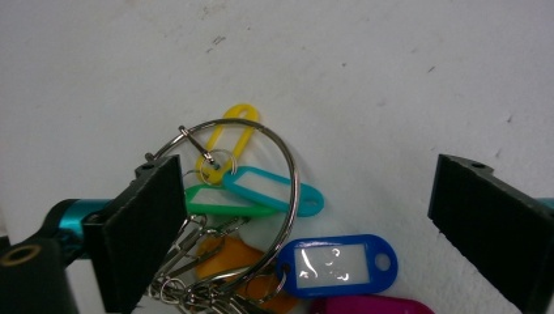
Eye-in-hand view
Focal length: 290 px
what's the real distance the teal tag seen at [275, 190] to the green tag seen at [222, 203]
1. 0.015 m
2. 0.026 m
2. 0.026 m
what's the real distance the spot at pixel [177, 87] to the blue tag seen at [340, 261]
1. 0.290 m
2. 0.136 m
2. 0.136 m
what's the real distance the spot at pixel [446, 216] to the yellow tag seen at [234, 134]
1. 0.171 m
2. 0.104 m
2. 0.104 m
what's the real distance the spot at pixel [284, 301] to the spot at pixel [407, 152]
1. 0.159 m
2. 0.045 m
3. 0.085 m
3. 0.085 m
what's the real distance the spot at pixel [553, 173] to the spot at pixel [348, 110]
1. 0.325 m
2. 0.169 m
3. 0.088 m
3. 0.088 m
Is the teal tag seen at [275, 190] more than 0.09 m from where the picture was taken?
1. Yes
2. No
1. Yes
